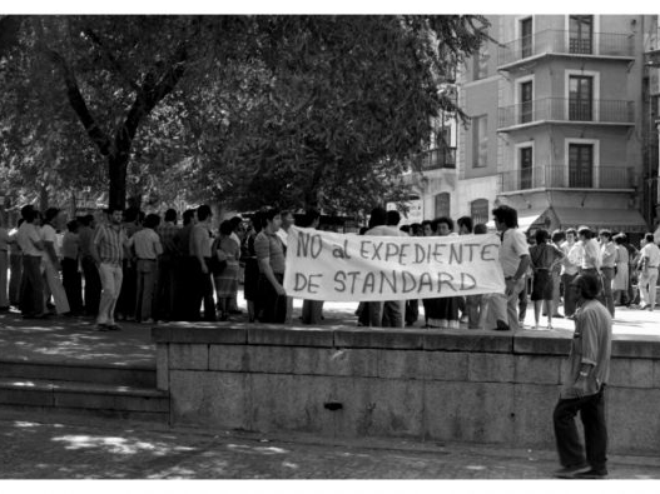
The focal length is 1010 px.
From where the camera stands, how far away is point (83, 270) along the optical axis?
52.1ft

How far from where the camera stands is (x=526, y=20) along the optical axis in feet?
154

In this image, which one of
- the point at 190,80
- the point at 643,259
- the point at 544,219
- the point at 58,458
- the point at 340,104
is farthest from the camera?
the point at 544,219

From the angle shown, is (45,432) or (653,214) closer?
(45,432)

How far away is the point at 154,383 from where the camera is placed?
10.2m

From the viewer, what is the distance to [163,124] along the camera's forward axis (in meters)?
22.1

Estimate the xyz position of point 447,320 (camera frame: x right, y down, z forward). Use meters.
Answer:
(1.57, 0.98, 13.42)

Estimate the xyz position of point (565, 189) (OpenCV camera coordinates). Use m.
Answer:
(10.52, -2.57, 45.10)

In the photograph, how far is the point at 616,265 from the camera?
23207mm

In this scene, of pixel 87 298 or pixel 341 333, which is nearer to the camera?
pixel 341 333

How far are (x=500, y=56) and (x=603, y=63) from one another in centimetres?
480

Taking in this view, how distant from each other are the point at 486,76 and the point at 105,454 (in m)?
43.1

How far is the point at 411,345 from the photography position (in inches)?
363

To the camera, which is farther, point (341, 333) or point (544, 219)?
point (544, 219)

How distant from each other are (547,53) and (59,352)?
122 feet

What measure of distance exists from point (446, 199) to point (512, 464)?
143ft

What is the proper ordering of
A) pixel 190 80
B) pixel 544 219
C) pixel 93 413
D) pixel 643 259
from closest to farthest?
pixel 93 413
pixel 190 80
pixel 643 259
pixel 544 219

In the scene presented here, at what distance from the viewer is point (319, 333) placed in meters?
9.39

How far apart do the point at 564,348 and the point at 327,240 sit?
10.1 feet

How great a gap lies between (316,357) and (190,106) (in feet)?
37.6

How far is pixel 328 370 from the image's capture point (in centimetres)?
941

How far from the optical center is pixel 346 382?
938 centimetres

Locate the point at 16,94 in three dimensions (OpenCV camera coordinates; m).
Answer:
(-5.29, -2.58, 17.06)
